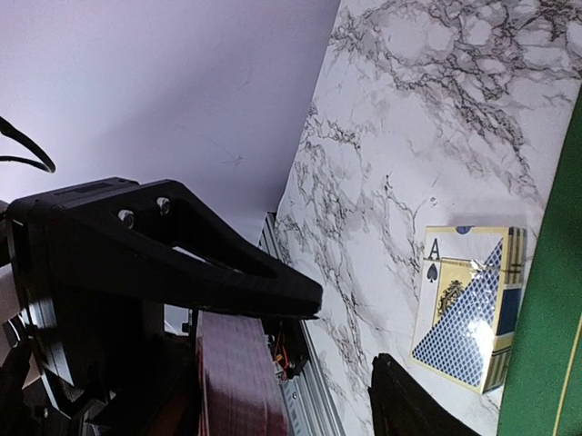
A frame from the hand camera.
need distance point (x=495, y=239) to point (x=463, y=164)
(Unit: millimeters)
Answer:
67 mm
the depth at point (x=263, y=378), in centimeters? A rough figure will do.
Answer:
6 cm
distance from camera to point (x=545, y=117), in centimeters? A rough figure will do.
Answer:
12 cm
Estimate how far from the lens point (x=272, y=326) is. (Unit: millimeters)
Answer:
444 mm
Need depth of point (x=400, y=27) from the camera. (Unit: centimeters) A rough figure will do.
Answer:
25 cm
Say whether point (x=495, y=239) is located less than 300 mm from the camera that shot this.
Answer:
yes
